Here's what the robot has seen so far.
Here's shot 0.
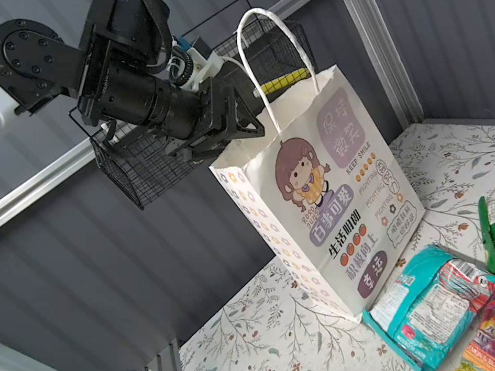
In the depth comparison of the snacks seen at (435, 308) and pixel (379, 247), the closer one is the snacks seen at (435, 308).
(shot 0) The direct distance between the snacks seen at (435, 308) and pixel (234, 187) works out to 27.5 cm.
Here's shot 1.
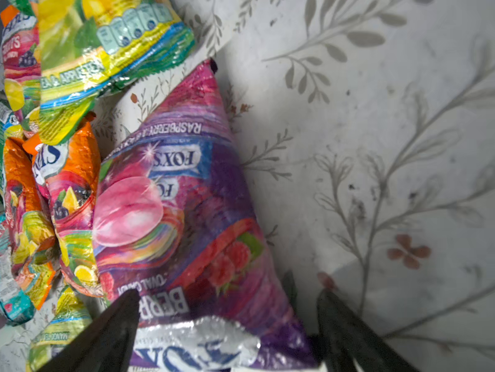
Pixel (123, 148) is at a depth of 11.1 cm.
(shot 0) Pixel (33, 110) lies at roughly 37.9 cm from the camera.
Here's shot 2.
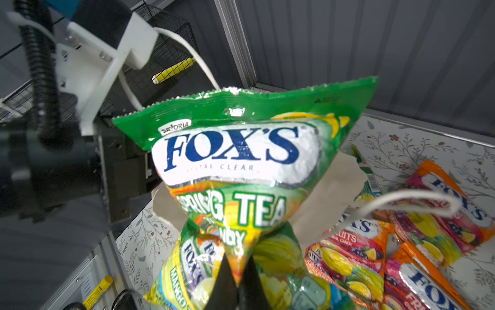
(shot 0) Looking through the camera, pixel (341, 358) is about 45.3 cm away.
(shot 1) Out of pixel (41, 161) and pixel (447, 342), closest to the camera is pixel (447, 342).
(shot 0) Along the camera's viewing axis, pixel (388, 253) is 49.7 cm out.
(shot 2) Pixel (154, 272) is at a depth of 44.5 cm.
